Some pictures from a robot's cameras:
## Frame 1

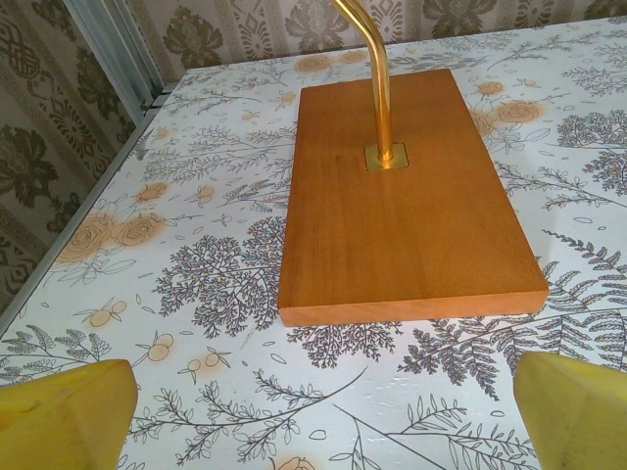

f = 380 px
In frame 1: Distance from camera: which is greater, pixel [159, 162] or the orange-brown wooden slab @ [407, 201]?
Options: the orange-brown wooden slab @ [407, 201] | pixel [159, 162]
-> pixel [159, 162]
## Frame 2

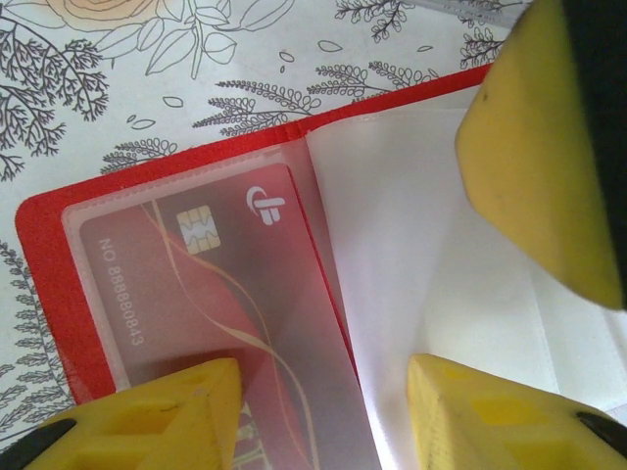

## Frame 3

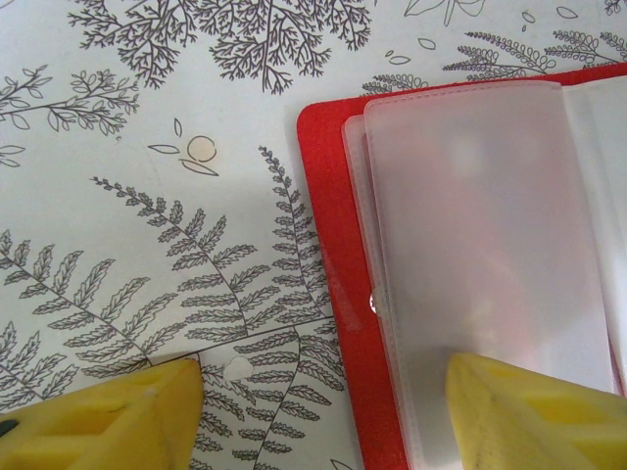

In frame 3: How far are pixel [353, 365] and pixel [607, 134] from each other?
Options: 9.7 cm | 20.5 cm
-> 9.7 cm
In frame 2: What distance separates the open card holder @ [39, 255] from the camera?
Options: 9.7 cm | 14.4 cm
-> 9.7 cm
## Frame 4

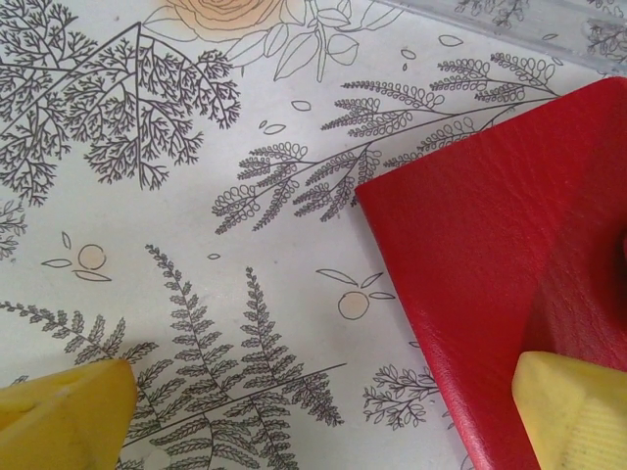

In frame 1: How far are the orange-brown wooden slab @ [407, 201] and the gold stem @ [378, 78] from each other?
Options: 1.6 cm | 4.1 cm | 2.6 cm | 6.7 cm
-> 6.7 cm
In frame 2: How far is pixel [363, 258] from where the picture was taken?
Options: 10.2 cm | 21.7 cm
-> 10.2 cm
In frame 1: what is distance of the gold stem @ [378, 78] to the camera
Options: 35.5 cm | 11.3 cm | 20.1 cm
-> 20.1 cm
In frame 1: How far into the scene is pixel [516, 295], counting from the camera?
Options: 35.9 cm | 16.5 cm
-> 16.5 cm
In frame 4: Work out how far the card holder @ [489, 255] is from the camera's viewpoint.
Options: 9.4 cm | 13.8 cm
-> 9.4 cm
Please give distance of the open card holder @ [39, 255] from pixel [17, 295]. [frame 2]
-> 1.2 cm
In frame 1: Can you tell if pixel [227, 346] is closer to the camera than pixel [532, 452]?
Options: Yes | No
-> No
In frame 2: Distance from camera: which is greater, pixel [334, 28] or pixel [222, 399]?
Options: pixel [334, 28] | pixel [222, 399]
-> pixel [334, 28]
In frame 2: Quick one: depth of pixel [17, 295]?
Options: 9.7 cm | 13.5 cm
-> 9.7 cm
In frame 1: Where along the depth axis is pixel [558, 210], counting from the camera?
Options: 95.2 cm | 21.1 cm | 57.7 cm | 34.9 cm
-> 21.1 cm
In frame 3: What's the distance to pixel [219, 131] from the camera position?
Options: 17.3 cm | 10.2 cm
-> 10.2 cm
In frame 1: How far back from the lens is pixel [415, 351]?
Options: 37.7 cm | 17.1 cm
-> 17.1 cm
